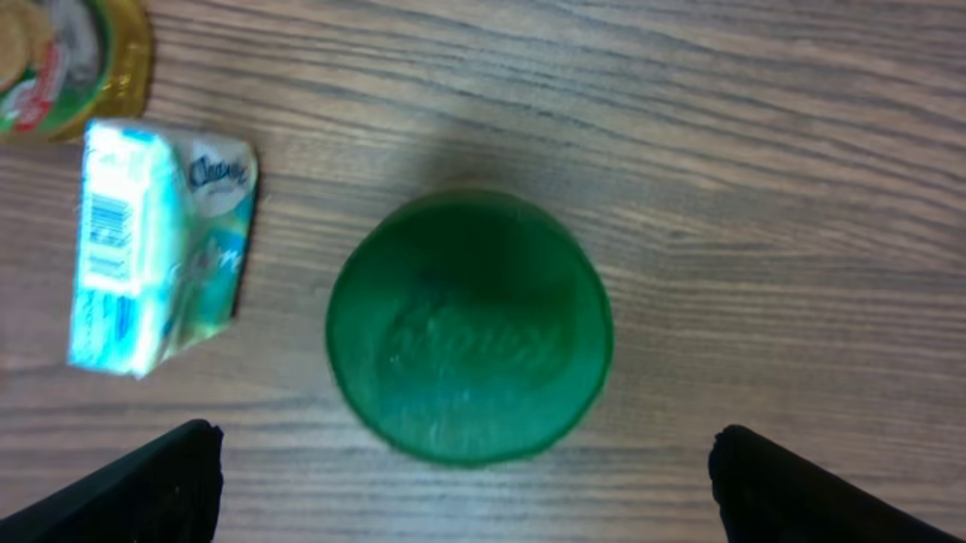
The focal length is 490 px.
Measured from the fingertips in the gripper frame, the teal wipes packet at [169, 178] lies 9 cm to the left, 4 cm up and 6 cm forward.
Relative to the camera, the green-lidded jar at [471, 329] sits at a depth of 11 cm.
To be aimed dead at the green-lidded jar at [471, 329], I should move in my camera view up.
